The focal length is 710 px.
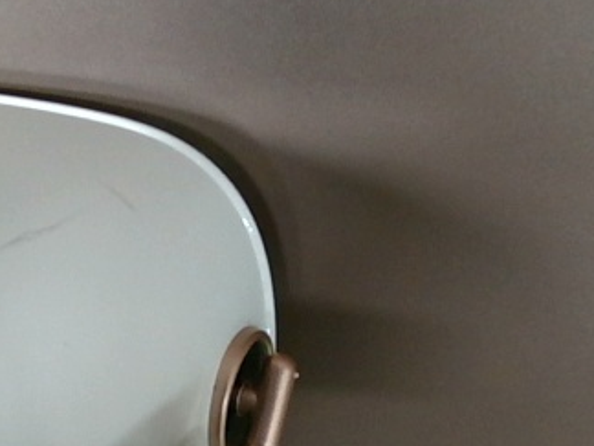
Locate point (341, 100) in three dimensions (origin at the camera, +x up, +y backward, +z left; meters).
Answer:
(0.033, -0.197, -0.012)

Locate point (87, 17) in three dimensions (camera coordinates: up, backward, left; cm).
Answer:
(6.1, -21.4, 6.3)

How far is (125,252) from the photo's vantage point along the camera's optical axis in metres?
0.158

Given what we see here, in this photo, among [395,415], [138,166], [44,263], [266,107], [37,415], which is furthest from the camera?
[395,415]

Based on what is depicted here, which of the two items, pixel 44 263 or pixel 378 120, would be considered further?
pixel 378 120

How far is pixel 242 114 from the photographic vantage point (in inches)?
8.23

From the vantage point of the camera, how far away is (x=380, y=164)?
0.658ft

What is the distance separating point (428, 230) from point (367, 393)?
0.063 metres

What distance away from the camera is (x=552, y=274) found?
19.6 cm

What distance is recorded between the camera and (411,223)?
0.204 m

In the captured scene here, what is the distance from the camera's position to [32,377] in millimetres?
124

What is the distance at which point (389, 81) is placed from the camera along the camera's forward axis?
0.191 m

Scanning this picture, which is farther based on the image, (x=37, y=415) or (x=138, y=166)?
(x=138, y=166)

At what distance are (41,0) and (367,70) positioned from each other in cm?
10.3

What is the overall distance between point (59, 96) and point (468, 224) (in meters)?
0.133

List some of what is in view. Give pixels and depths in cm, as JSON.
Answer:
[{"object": "greyish lever knob", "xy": [274, 406], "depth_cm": 19.1}]

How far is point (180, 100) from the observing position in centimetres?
21.4
